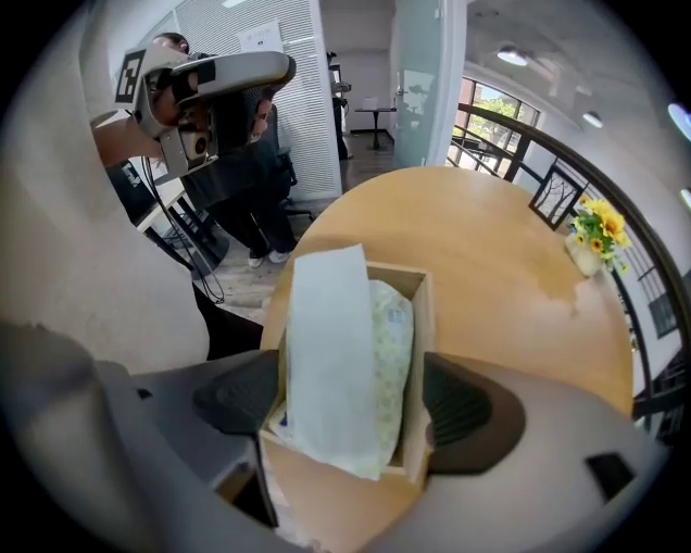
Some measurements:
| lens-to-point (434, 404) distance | 3 inches |
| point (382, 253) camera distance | 10 inches |
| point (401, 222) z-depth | 11 inches |
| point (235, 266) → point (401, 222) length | 57 inches |
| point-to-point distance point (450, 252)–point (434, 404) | 10 inches |
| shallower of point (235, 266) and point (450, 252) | Point (450, 252) |
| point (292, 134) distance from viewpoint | 43 inches |
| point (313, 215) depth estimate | 57 inches |
